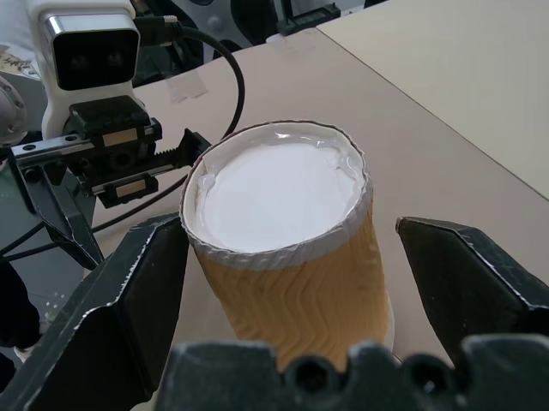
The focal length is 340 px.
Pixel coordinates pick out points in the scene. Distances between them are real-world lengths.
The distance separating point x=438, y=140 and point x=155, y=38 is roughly 26.3 cm.
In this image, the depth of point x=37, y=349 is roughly 5.3 cm.
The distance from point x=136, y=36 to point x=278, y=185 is 12.9 cm.
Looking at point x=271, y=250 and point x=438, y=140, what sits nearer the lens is point x=271, y=250.
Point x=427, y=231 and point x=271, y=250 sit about 4.2 cm from each other.
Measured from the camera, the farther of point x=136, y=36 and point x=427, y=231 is point x=136, y=36.
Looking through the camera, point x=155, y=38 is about 18.6 cm away.
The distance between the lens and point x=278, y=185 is 9.9 cm.
